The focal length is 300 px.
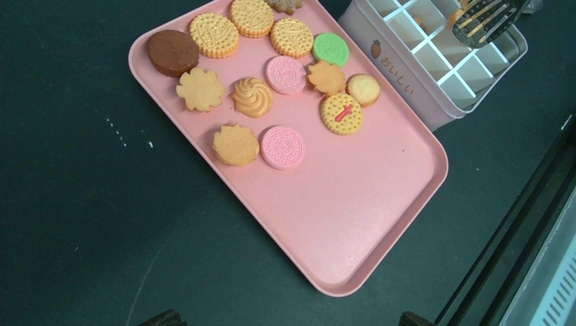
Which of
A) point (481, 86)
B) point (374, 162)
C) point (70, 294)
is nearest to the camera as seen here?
point (70, 294)

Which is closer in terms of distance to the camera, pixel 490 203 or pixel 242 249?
pixel 242 249

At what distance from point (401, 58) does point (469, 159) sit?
157mm

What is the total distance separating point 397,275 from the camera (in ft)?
0.974

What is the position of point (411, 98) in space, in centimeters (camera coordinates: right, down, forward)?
(13.9, -7.7, 34.0)

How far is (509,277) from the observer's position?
0.337m

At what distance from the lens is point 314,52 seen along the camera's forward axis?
0.327m

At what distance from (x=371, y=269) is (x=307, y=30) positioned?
0.258 meters

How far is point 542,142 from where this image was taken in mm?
418

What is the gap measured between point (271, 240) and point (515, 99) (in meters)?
0.411

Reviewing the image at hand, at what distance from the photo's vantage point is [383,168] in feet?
1.056

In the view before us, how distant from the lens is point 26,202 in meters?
0.222

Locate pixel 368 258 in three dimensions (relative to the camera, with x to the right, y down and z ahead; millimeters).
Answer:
(76, 91, 288)

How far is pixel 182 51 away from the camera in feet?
0.885

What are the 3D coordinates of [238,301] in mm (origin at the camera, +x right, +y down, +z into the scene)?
(-44, 114, 247)

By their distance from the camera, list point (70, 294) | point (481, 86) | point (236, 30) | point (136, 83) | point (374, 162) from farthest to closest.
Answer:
point (481, 86)
point (374, 162)
point (236, 30)
point (136, 83)
point (70, 294)

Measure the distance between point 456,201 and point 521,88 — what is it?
235 millimetres

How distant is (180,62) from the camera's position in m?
0.267

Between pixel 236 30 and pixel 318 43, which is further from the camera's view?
pixel 318 43

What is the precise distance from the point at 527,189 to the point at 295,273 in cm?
33.5

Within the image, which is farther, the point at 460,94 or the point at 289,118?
the point at 460,94

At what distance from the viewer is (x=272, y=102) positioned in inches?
11.89
